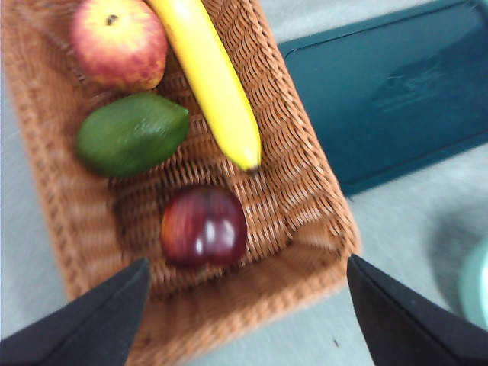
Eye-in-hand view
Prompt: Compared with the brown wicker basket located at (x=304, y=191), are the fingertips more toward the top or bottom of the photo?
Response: bottom

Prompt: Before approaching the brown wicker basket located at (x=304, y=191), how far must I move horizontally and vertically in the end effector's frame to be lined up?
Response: right: 42 millimetres; down: 30 millimetres

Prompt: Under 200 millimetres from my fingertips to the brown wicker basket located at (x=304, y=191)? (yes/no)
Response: yes

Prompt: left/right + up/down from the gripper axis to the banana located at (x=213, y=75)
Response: left: 29 millimetres; up: 55 millimetres

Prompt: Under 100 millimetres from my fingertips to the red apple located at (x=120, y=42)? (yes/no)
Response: no

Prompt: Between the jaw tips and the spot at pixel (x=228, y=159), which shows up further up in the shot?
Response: the spot at pixel (x=228, y=159)

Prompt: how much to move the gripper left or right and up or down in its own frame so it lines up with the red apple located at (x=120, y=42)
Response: left: 91 millimetres; up: 78 millimetres

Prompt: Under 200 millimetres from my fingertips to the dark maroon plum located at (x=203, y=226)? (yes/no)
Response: yes

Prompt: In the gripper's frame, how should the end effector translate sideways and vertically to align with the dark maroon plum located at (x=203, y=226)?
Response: left: 32 millimetres; down: 39 millimetres

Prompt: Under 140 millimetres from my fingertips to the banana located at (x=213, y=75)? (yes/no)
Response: no

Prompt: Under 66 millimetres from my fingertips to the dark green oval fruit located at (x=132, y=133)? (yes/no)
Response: no

